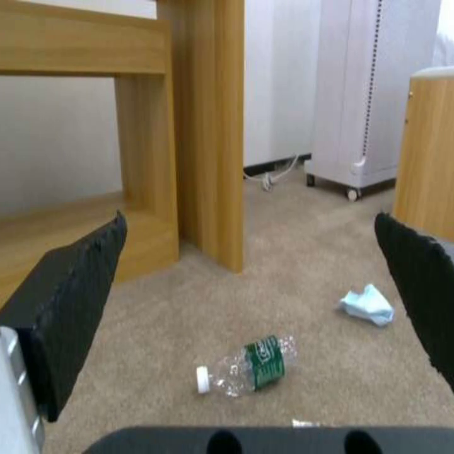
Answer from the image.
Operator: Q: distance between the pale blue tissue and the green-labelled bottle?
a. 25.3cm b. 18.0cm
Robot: a. 25.3cm
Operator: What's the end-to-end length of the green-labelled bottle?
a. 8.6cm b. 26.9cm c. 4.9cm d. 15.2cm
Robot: d. 15.2cm
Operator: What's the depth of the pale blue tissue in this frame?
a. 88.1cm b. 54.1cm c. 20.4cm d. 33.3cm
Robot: b. 54.1cm
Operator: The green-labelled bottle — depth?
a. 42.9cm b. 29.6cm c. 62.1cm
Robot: a. 42.9cm
